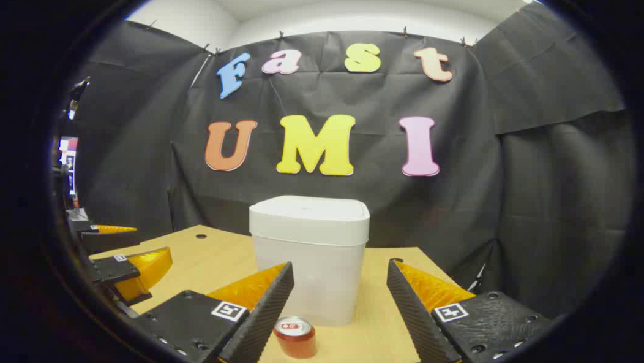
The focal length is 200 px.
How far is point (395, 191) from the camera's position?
79.2 centimetres

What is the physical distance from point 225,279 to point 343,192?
0.61m

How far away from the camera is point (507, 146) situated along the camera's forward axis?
0.57m

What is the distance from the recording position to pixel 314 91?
887 mm

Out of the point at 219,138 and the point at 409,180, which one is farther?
the point at 219,138

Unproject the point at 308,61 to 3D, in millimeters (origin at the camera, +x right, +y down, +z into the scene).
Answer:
(-96, -764, 903)

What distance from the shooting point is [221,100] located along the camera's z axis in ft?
3.15

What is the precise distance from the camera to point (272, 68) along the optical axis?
0.93 m

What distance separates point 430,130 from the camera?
74.8 cm

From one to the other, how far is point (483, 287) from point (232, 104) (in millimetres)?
1796

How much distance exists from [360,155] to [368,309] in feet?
2.22

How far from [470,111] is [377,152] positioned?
0.55m

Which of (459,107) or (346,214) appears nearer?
(346,214)

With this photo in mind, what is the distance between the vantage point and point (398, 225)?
0.80 meters

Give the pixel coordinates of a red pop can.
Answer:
(295, 337)

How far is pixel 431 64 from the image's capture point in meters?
0.73

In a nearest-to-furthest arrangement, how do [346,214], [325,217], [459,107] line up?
[325,217] < [346,214] < [459,107]

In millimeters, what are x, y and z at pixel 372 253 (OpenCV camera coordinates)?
(209, 351, 764)

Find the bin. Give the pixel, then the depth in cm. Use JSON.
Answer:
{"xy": [310, 277], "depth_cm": 29.4}
